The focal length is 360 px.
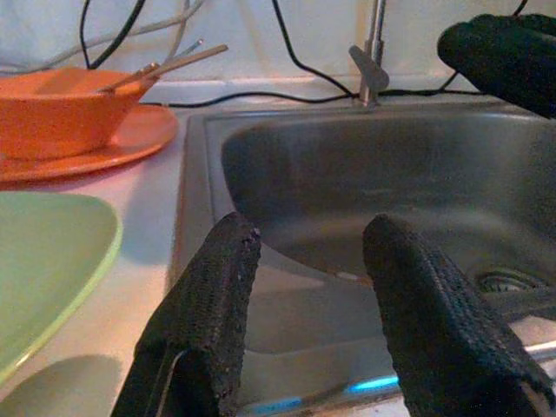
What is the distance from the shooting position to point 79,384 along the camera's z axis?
114mm

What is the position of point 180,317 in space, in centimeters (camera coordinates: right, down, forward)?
(-1.8, 2.0, 6.3)

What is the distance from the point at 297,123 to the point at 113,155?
0.24 m

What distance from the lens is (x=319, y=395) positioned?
0.11 meters

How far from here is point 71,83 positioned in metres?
0.37

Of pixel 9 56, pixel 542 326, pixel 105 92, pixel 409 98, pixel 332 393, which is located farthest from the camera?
pixel 409 98

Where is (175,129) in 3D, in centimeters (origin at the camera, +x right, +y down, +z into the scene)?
(-11.0, -8.2, 36.0)

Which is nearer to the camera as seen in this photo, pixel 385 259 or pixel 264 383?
pixel 385 259

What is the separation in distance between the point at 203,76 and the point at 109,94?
0.26 metres

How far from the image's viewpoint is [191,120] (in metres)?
0.42

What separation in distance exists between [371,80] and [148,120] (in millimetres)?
292

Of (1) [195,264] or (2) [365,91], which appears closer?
(1) [195,264]

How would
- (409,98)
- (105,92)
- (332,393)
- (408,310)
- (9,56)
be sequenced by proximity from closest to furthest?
(408,310) → (332,393) → (105,92) → (9,56) → (409,98)

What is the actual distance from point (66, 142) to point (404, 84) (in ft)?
1.62

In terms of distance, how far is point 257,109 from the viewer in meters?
0.49

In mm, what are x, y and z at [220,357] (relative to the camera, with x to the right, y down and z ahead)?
(-11, 26, 61)

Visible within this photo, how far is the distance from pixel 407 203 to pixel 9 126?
0.50 metres

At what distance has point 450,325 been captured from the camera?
60 millimetres

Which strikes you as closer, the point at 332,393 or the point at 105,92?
the point at 332,393

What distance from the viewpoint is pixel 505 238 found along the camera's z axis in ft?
1.70

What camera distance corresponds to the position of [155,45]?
0.46m

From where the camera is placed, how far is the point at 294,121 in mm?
456

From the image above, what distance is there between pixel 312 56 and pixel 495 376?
53.2 cm
